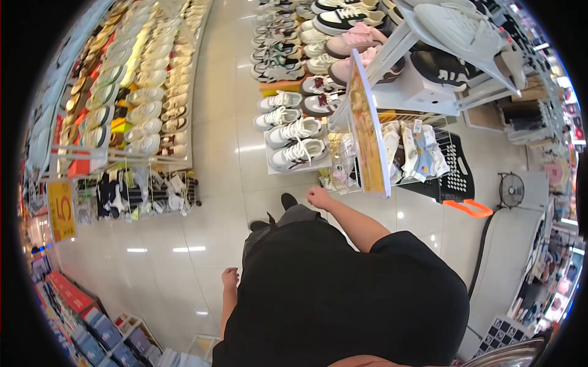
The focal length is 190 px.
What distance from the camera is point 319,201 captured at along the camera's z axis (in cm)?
59.6

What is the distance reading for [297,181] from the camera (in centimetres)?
139.4

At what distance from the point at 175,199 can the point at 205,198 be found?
1.643 feet

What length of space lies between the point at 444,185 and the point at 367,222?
118.2cm

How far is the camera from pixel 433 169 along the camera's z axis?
0.697 meters

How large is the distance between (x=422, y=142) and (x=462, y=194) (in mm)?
735

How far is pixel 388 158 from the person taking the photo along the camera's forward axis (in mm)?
655

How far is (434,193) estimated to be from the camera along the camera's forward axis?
858 mm

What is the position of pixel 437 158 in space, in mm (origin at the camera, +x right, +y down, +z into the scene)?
(595, -170, 679)

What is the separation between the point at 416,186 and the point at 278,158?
71.3 centimetres

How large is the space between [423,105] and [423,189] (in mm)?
524

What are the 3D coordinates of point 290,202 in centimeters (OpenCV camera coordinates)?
(-11.8, 4.8, 144.4)

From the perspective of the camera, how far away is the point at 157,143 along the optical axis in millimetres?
750

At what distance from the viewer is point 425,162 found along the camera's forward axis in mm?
664

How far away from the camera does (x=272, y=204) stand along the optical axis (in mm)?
1450

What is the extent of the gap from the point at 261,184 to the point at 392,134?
101.2 cm

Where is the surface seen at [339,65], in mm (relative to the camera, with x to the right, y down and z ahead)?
(93, -363, 422)

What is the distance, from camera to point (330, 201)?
57.6 centimetres
